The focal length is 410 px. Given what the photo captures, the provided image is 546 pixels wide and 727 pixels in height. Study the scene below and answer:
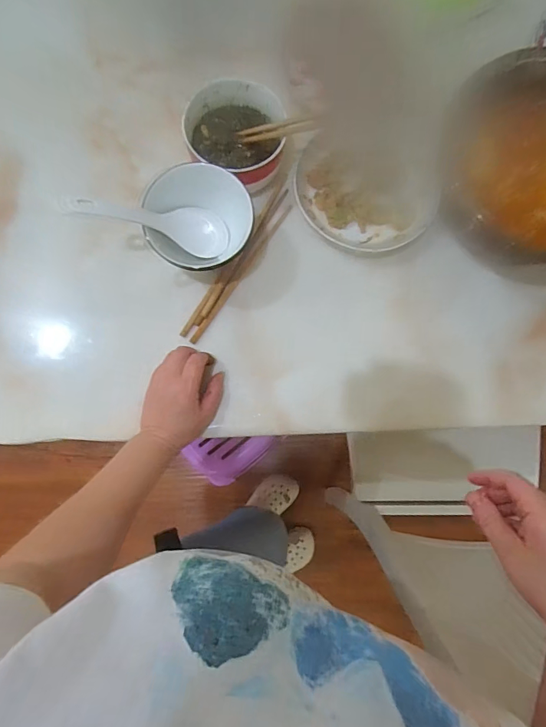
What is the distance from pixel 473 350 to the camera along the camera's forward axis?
57.1 centimetres

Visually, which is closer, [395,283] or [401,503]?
[395,283]

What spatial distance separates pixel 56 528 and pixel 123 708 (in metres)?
0.225

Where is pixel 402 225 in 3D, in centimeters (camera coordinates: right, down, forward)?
(18.1, -19.3, 57.1)

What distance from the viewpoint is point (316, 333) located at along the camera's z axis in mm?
557

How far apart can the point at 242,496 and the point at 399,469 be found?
634 millimetres

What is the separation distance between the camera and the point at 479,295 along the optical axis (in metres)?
0.579

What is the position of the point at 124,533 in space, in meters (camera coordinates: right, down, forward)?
(-0.144, 0.164, 0.394)

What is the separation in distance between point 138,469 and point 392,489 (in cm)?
56.6

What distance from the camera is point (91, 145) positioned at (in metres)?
0.590

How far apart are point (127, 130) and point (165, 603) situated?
2.076 feet

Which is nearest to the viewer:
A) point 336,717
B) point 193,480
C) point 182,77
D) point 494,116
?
point 336,717

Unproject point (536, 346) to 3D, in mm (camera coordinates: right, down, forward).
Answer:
(376, -24, 582)

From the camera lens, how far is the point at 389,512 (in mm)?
810

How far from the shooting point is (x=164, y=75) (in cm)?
63.0

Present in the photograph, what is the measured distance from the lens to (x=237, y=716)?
182 millimetres

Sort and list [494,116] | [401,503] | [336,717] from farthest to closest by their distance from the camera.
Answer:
1. [401,503]
2. [494,116]
3. [336,717]

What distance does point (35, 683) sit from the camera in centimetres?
16.3

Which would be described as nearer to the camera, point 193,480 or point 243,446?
point 243,446

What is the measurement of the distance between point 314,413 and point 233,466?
0.570 metres

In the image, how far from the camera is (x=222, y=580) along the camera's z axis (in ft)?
0.824

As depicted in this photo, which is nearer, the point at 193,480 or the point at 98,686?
the point at 98,686

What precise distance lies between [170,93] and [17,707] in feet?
2.370
